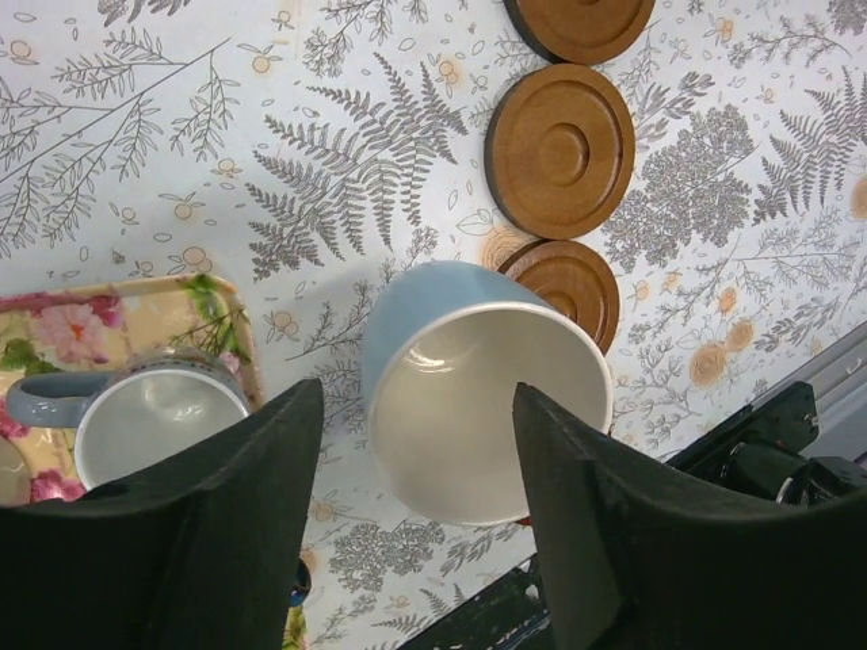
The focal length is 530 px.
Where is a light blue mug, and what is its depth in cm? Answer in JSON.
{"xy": [431, 351], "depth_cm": 22.7}
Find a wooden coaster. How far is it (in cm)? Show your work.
Position in the image: (561, 136)
Edge pixels: (560, 65), (560, 239)
Apparent size = 239 − 65 = 174 px
Physical size ≈ 10.7 cm
Depth = focal length × physical size ÷ apparent size = 530 × 10.7 ÷ 174 = 32.6 cm
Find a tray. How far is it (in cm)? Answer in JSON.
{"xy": [88, 328], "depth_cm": 27.6}
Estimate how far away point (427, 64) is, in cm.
30.9
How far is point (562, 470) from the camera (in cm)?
9.7
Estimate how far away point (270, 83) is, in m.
0.283
